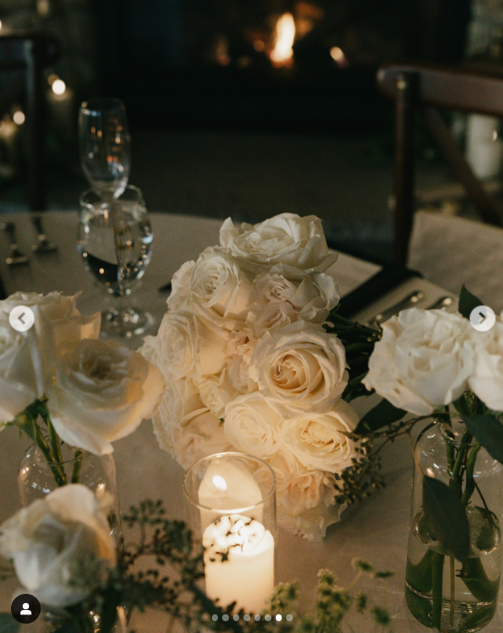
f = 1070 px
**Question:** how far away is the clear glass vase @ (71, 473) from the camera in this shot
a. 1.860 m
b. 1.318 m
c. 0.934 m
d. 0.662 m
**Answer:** c.

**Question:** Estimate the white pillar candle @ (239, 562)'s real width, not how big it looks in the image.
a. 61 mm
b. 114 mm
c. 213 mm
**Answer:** a.

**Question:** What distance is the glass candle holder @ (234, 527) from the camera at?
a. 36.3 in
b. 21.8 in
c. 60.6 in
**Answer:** a.

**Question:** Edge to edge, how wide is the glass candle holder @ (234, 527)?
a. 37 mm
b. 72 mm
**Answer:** b.

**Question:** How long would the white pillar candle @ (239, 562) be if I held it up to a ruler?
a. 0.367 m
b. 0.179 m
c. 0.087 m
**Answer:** c.

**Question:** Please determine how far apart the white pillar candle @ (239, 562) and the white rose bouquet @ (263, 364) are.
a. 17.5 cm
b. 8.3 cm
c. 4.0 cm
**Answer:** a.

